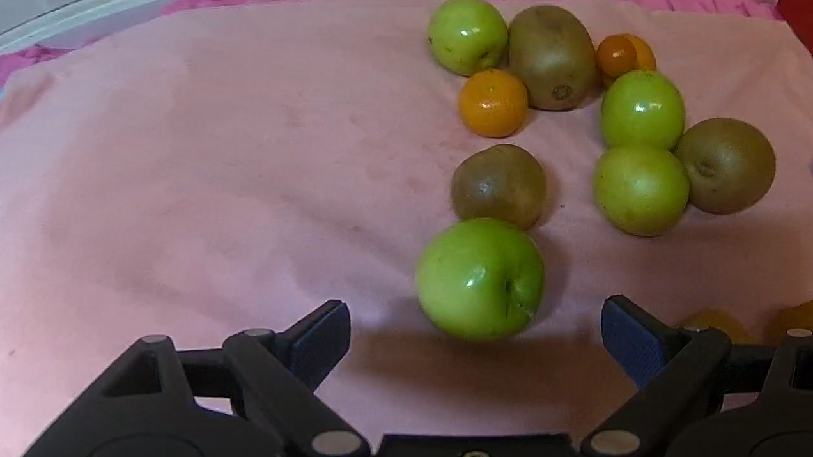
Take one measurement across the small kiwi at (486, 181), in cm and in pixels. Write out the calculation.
Actual size ≈ 4.2 cm
Opposite edges: (453, 176), (547, 192)
Size in pixels = sqrt((547 - 453)^2 + (192 - 176)^2) = 95 px
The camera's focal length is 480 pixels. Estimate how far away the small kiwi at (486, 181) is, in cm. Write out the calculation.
Distance from the camera = focal length * actual size / size in pixels = 480 * 4.2 / 95 = 21.2 cm
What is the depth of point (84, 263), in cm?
15.7
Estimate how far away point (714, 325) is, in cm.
17.1
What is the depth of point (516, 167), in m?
0.20
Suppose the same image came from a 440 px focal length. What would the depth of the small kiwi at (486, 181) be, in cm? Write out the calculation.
Distance from the camera = focal length * actual size / size in pixels = 440 * 4.2 / 95 = 19.5 cm
